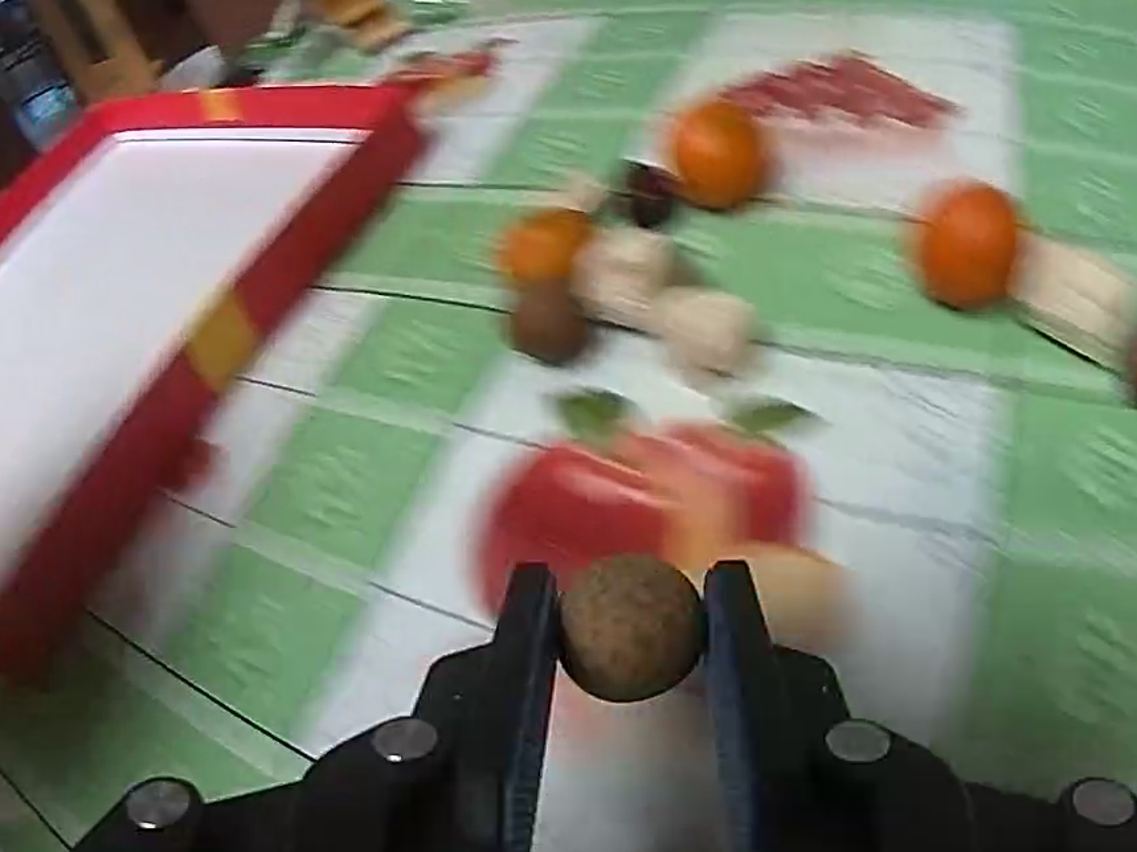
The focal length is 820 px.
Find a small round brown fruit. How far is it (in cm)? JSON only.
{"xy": [629, 613], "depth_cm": 11.3}
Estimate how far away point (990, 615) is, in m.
0.149
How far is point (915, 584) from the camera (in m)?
0.158
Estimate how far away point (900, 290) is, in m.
0.213
